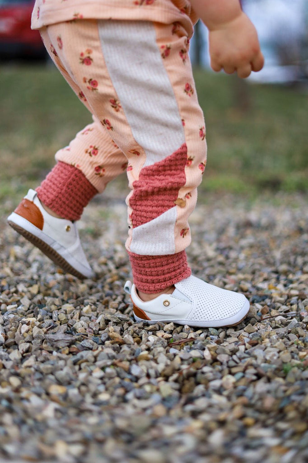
In this image, the depth of the peach floral legging is roughly 80.9 cm.
In this image, the depth of the white slip-on shoe at x=191, y=305 is roughly 87.4 cm.
The estimated distance from the white rubber sole at x=206, y=323 to the dusty pink ribbed cuff at x=158, y=271 is 8.7 cm.
The white slip-on shoe at x=191, y=305 and the peach floral legging at x=138, y=130 sit about 22.0 cm from each other.
The dusty pink ribbed cuff at x=158, y=271 has a depth from the camera of 85.6 cm.
